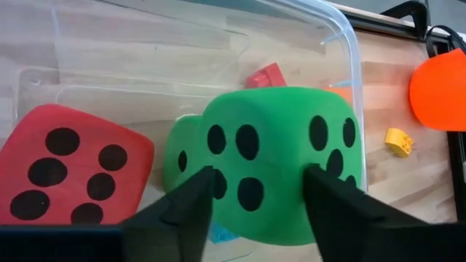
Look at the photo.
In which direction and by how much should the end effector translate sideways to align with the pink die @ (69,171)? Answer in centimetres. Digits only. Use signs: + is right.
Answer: -11.2
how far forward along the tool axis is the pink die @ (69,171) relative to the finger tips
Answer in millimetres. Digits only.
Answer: 30
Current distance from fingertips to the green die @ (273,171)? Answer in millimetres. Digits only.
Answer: 12
